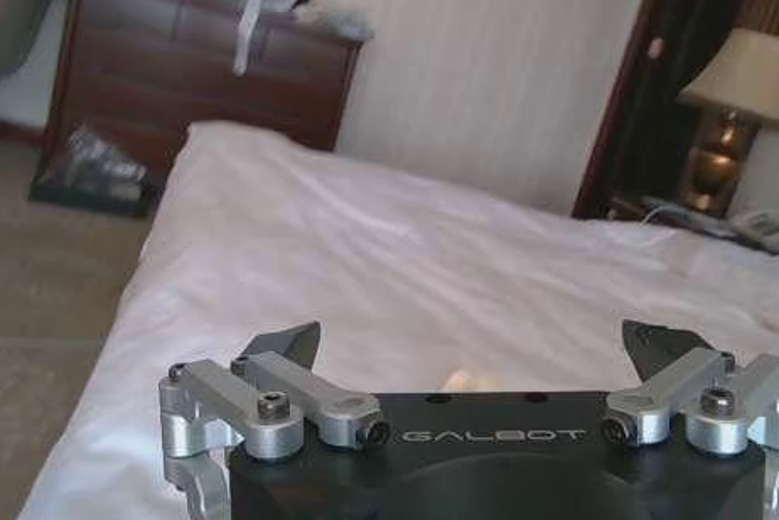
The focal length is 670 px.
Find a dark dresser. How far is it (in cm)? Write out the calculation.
Pixel: (144, 71)
Edge pixels: (58, 69), (340, 120)
Size in pixels = √((340 - 58)² + (120 - 69)²) = 287 px
True size ≈ 114.9 cm
Distance from the camera = focal length · true size / size in pixels = 670 · 114.9 / 287 = 268.2 cm
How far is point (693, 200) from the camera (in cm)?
267.9
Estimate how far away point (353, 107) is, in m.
3.505
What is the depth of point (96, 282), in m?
1.957
